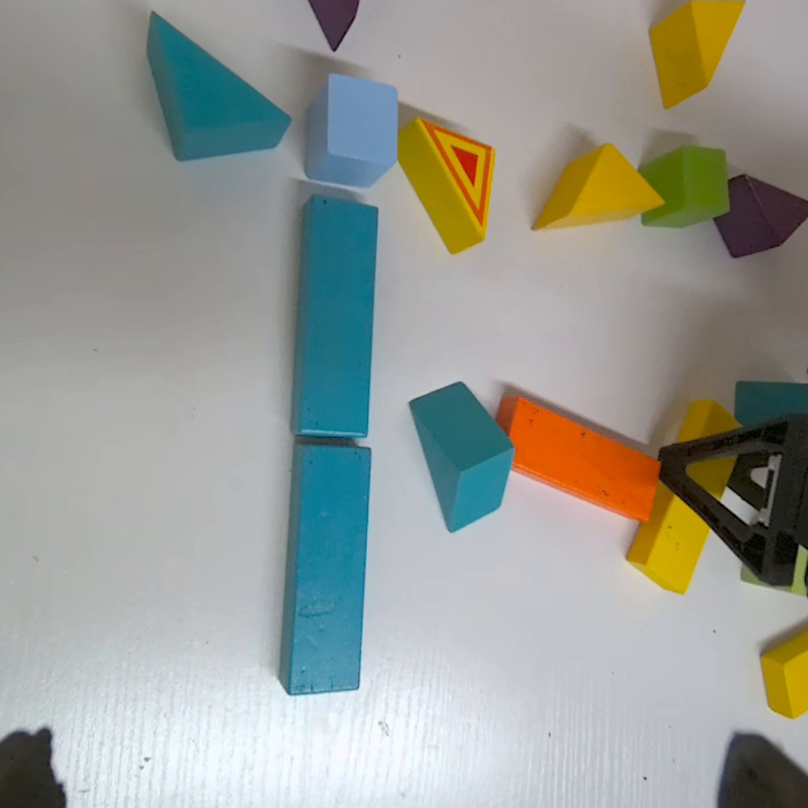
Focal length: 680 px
1. Is the pale blue cube at x=352, y=113's width bigger than 0.07 meters?
[a] Yes [b] No
[b] No
2. Between the green cube at x=688, y=176 and the pale blue cube at x=352, y=113, what's closest to the camera?
[a] the pale blue cube [b] the green cube
[a] the pale blue cube
